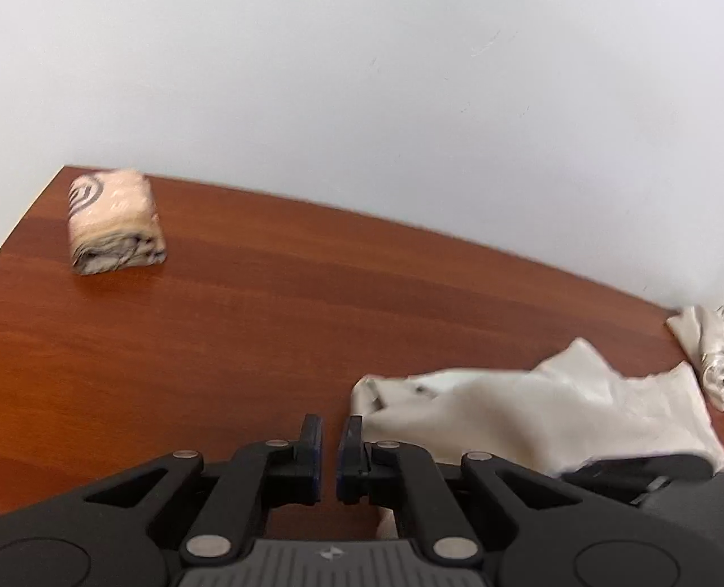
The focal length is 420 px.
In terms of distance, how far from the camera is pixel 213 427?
26.2 centimetres

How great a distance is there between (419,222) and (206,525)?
1.666 ft

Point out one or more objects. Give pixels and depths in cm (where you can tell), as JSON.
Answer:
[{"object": "reddish wooden tabletop", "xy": [232, 327], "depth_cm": 32.9}, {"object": "cream shirt", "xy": [543, 412]}]

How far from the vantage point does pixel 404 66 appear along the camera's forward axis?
1.314 feet

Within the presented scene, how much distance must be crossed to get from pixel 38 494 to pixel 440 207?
0.514 meters

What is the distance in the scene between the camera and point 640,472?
0.643 ft

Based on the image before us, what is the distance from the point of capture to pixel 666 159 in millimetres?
494

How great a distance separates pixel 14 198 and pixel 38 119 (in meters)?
0.126

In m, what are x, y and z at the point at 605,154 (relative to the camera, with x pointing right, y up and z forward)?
(0.337, 0.196, 0.489)

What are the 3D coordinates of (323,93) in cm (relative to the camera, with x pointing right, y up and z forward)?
(-3.8, 21.4, 41.2)

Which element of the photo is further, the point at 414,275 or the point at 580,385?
the point at 414,275

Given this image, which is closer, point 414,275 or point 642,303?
point 414,275

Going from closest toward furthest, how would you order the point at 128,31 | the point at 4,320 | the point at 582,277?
the point at 4,320 < the point at 128,31 < the point at 582,277

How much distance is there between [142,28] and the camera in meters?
0.325

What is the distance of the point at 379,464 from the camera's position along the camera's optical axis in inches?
4.02

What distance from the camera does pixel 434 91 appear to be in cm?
42.2

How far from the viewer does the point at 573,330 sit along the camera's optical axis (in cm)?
51.0

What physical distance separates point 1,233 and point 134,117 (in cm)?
28.7
